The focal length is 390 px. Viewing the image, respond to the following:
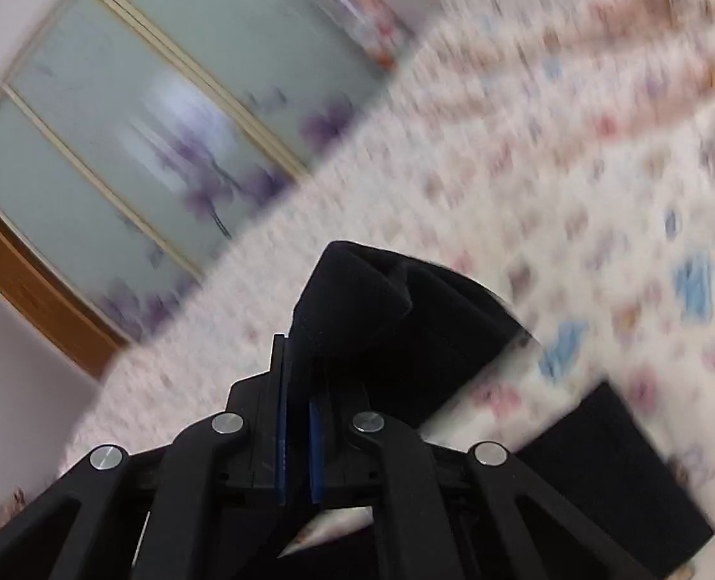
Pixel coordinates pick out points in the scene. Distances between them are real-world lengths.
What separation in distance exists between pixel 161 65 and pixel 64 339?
8.330ft

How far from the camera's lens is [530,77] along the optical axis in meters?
0.51

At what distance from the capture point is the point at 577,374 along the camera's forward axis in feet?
0.80

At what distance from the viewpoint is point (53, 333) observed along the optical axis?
272.5 cm

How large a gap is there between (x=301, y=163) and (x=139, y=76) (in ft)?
3.49

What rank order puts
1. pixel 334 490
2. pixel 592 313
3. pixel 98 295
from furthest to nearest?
pixel 98 295, pixel 592 313, pixel 334 490

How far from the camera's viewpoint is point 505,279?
1.172 ft

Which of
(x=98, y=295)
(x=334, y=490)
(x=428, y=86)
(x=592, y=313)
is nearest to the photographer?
(x=334, y=490)

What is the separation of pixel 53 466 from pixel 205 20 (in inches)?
126.83

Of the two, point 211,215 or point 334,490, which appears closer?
point 334,490

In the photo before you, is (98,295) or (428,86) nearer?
(428,86)

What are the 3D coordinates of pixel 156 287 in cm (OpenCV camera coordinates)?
(-124.3, 0.7, 222.2)

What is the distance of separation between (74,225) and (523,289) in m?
2.49

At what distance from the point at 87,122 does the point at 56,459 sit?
245.9 cm

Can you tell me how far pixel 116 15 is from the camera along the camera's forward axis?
4.841ft

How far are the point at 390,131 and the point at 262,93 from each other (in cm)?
133.5

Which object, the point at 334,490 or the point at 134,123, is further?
the point at 134,123

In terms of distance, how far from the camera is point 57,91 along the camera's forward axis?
156.6cm

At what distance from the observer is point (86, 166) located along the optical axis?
1.81m

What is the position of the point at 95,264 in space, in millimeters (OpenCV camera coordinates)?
(-1632, -128, 2074)

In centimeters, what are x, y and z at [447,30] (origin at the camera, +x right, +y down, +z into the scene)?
(23.4, -59.2, 75.9)

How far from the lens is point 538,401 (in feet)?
0.84

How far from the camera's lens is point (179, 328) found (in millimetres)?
1177
